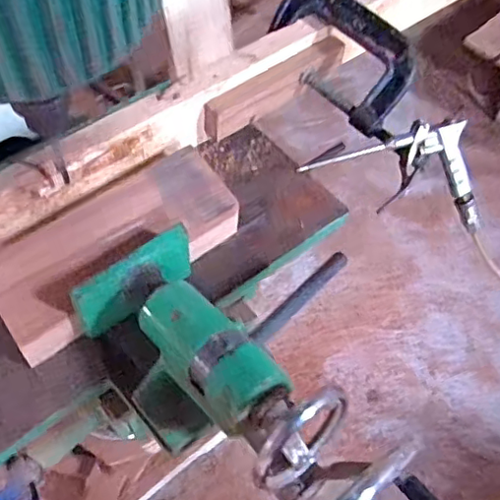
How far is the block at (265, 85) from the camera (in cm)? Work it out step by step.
Edge pixels: (201, 128), (342, 48)
Actual size: about 19.0 cm
Apparent size = sqrt((342 - 201)^2 + (128 - 48)^2) = 162 px
Focal length: about 590 px
Depth = focal length * actual size / apparent size = 590 * 19.0 / 162 = 69.2 cm
